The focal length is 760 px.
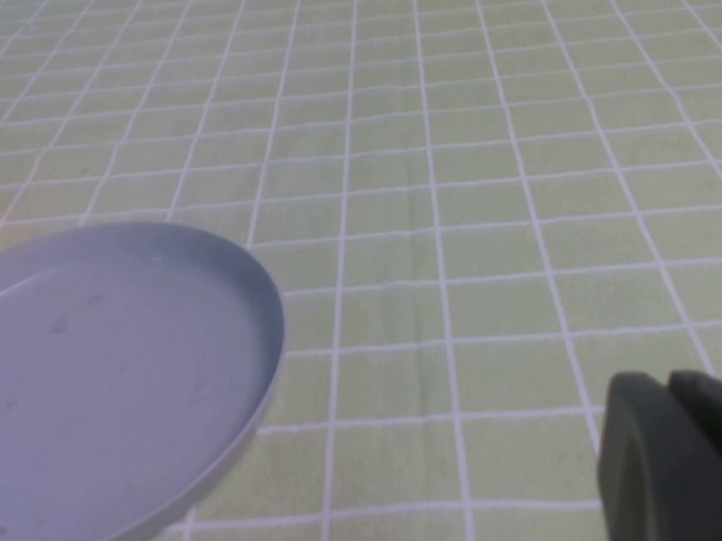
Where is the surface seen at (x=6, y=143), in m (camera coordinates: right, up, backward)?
(-0.240, 0.086, -0.532)

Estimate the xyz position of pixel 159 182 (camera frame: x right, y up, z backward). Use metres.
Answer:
(-0.122, 0.054, -0.473)

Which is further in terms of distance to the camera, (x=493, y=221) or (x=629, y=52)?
(x=629, y=52)

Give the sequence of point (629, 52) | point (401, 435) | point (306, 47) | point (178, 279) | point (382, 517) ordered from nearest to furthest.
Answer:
point (382, 517), point (401, 435), point (178, 279), point (629, 52), point (306, 47)

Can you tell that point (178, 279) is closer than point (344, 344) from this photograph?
No

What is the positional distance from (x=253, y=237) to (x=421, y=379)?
0.142 meters

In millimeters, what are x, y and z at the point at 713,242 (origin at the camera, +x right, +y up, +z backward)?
(172, 14, -374)

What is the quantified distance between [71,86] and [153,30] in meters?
0.101

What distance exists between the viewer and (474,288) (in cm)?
36.4

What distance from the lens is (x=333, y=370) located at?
13.07 inches

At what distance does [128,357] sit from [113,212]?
5.23 inches

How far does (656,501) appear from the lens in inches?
3.15

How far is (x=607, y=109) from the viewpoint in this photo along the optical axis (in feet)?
1.583

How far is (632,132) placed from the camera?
45.9cm

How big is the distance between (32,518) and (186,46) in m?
0.439

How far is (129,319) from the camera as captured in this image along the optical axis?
36.6 cm

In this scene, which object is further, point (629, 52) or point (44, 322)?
point (629, 52)

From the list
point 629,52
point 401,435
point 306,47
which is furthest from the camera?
point 306,47

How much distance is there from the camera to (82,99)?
1.884 ft

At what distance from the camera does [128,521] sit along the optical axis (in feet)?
0.923

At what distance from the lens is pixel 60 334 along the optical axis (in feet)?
1.188

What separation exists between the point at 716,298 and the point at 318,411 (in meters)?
0.185

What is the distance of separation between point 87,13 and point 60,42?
2.33 inches
